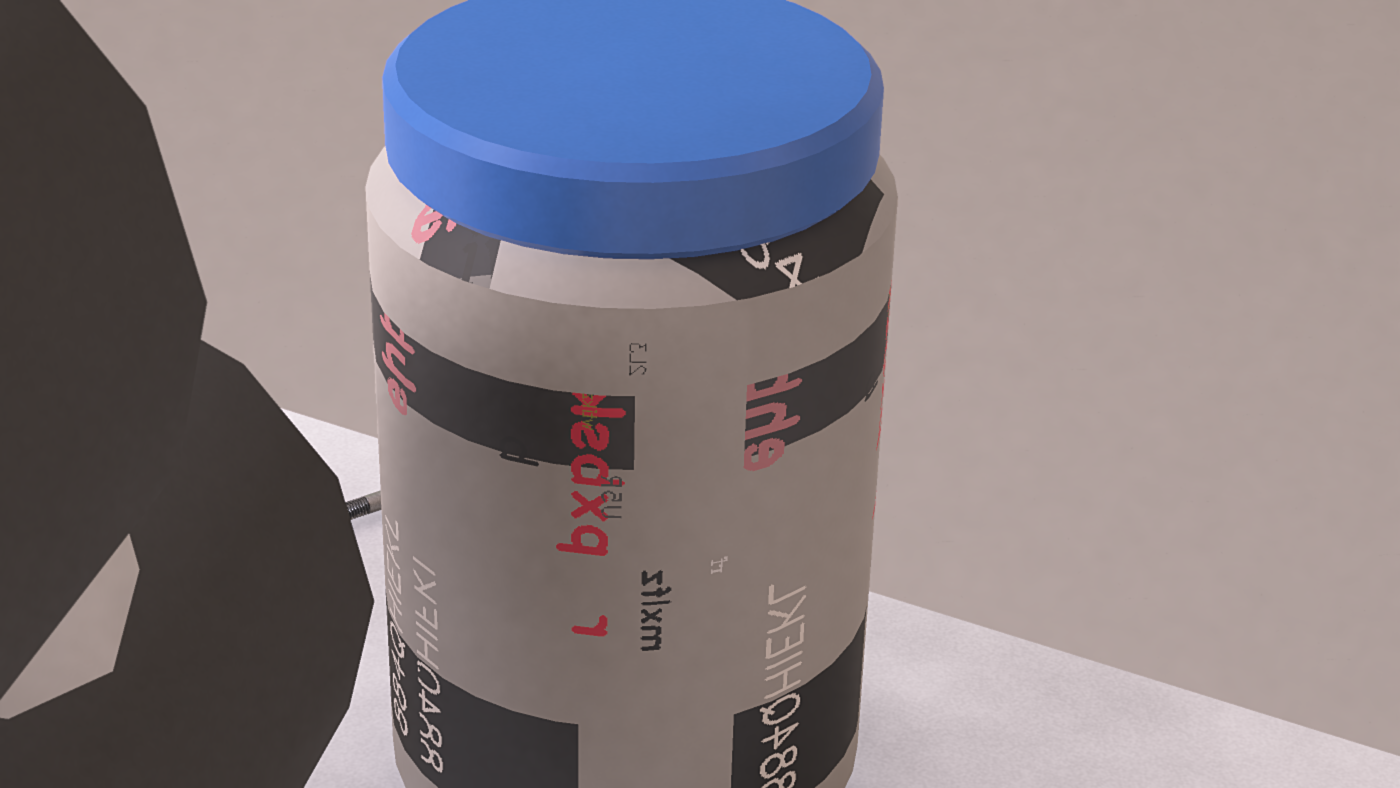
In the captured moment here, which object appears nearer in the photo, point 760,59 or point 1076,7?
point 760,59

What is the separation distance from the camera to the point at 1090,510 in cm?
207.2

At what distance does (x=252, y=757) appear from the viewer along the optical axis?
0.289 m

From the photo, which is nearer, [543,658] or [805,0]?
[543,658]

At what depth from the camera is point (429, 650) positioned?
390 mm

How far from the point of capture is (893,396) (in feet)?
7.308

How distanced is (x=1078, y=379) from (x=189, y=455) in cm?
201.2

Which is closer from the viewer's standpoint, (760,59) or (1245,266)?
(760,59)

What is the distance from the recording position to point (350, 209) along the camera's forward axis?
2.528m

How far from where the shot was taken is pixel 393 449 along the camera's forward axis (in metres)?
0.380

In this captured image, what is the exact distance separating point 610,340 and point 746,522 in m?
0.039

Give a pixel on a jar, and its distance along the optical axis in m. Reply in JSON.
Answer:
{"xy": [629, 391], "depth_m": 0.349}

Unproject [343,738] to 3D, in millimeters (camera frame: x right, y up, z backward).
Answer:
(-64, -62, -437)

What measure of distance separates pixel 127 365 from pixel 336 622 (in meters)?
0.111

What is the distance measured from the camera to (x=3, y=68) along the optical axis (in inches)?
7.84

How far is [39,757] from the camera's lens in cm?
25.3

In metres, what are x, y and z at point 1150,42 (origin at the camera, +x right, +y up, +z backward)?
(0.550, 0.429, -2.975)

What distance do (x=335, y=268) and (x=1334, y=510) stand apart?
3.242ft
